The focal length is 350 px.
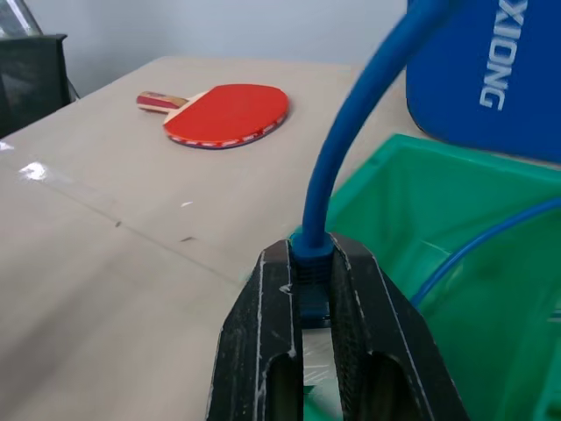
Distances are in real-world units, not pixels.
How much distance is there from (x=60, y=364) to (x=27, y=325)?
0.177ft

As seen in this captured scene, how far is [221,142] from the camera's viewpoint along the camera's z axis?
1.286 ft

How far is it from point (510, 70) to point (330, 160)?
0.240m

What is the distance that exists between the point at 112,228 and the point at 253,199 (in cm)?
13.5

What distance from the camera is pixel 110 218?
1.092ft

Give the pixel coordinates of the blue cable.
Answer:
(349, 132)

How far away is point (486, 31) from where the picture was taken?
0.761 feet

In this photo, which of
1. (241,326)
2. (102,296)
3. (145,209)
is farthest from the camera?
(145,209)

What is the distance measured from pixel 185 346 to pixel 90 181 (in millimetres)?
266

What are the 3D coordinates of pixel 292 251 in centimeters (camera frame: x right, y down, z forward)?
(0.4, 1.0, 8.7)

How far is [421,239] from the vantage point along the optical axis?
0.704 ft

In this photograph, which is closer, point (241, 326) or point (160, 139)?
point (241, 326)

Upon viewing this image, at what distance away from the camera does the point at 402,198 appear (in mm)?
206

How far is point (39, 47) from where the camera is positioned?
2.788 feet

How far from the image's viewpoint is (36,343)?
23.9 cm

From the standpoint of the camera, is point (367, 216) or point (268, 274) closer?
point (268, 274)

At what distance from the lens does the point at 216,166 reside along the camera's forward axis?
1.214 ft

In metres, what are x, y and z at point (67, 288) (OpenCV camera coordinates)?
(-0.167, 0.063, 0.274)
